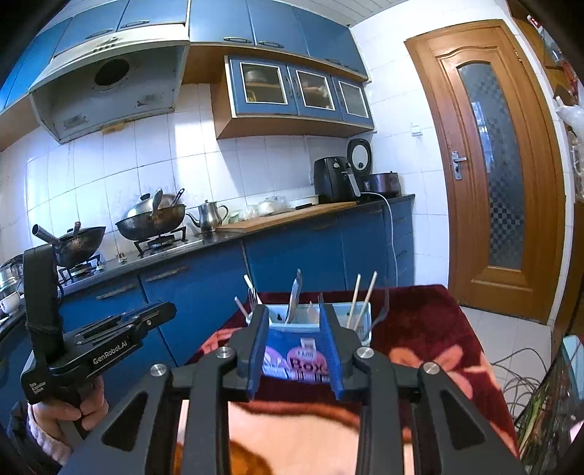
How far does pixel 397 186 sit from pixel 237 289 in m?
1.238

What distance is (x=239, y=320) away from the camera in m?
0.552

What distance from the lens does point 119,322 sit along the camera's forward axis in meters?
0.170

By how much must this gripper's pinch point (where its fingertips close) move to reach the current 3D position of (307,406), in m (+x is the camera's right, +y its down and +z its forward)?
(0.020, 0.183, 0.139)

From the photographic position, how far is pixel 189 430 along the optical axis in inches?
1.75

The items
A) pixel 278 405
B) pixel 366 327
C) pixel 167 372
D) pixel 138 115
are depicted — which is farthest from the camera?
pixel 138 115

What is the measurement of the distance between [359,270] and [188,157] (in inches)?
44.03

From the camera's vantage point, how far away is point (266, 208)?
3.720 ft

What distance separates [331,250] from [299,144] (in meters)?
0.866

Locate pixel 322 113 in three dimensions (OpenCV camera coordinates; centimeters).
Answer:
(17.8, -83.8, 113.9)

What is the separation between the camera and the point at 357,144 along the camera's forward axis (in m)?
1.424

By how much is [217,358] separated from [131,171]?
49.11 inches

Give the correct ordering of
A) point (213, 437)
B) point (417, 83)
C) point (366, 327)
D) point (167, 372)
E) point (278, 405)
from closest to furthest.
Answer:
point (213, 437), point (167, 372), point (278, 405), point (366, 327), point (417, 83)

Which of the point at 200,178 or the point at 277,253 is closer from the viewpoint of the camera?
the point at 277,253

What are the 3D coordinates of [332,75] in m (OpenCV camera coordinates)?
(0.273, -1.222, 1.157)

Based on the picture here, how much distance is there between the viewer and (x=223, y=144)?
1160 mm

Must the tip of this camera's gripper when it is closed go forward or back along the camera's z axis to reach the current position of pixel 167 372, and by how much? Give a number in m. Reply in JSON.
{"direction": "back", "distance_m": 0.061}

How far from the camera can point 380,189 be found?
4.382ft

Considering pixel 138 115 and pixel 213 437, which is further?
pixel 138 115

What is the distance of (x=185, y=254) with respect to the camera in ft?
2.175

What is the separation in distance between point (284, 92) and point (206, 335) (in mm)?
1230

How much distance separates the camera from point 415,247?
58.28 inches

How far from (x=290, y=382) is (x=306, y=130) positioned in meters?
1.440

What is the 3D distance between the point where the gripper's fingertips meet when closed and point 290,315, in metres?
0.217

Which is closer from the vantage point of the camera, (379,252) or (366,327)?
(366,327)

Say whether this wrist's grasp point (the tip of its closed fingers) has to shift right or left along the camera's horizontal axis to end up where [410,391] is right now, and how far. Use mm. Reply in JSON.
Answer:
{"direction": "right", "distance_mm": 45}

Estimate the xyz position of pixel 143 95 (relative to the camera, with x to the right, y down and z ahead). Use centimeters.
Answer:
(-72.1, -76.3, 68.9)
